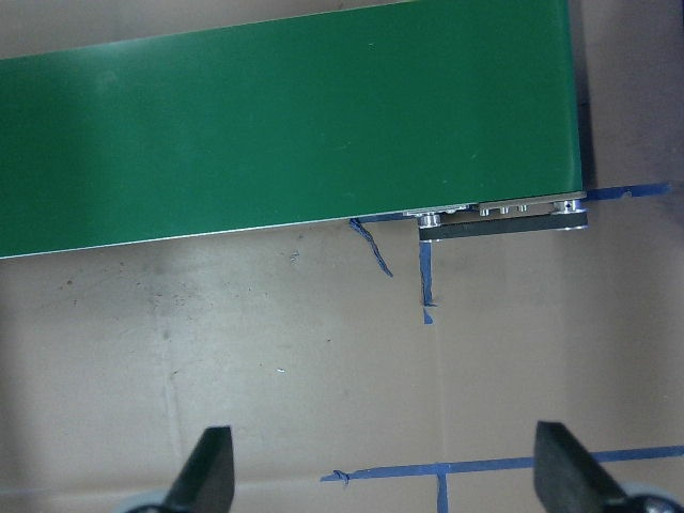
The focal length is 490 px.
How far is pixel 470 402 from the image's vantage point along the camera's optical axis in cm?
45.8

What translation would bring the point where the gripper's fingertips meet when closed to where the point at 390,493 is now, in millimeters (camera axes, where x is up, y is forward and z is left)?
(-169, 310, -29)

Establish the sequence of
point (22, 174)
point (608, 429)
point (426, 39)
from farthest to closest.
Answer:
point (608, 429), point (22, 174), point (426, 39)

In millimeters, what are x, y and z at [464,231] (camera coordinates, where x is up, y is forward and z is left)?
(17, 389, -91)

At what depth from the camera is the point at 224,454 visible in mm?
137

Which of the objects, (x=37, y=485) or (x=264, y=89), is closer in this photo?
(x=264, y=89)

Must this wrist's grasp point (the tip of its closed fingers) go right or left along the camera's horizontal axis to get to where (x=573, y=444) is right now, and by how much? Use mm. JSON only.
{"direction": "right", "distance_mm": 48}

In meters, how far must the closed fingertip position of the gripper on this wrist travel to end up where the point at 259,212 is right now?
0.249

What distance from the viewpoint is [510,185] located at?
367 millimetres

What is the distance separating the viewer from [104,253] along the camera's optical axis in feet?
1.502

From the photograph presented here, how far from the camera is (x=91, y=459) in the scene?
0.478 meters

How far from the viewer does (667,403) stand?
45.1 centimetres

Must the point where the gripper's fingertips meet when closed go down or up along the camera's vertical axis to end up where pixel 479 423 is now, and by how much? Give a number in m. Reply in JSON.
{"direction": "down", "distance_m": 0.099}

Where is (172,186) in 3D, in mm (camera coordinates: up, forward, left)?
(51, 380, 135)

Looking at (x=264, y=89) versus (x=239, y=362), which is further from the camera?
(x=239, y=362)

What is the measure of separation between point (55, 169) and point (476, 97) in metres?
0.327

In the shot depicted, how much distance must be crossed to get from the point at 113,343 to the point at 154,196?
0.170 metres

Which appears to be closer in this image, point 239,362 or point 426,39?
point 426,39

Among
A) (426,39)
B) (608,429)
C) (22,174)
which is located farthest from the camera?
(608,429)

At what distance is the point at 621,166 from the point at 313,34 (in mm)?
286

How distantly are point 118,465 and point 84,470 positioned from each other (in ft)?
0.112

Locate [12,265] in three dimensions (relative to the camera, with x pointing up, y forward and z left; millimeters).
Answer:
(-12, 462, 316)

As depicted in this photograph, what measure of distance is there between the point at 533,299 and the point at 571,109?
170 mm

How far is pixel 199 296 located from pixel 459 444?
0.279 meters

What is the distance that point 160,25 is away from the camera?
0.436m

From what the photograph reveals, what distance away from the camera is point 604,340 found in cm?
44.7

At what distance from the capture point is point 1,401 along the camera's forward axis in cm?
47.6
